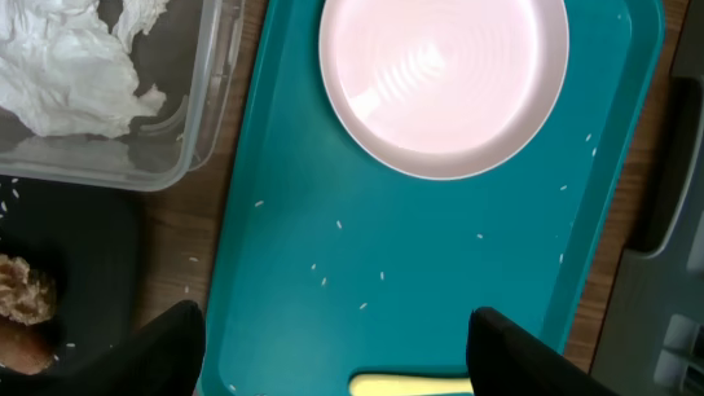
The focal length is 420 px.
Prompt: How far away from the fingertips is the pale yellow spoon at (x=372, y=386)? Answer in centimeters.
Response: 28.6 cm

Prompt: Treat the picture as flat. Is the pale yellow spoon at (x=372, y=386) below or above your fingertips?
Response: below

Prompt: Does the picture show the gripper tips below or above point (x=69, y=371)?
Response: above

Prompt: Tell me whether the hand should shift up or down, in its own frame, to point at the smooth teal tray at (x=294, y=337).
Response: down

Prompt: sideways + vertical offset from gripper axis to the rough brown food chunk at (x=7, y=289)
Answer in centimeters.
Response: left: 21.5 cm / down: 11.5 cm

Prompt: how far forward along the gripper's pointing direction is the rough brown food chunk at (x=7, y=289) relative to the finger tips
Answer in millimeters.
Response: 140 mm

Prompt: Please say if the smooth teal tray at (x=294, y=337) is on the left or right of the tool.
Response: left

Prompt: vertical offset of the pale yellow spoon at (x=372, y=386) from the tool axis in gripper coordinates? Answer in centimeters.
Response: down: 23.4 cm

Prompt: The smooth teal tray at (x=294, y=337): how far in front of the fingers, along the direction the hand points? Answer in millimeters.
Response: 171 mm

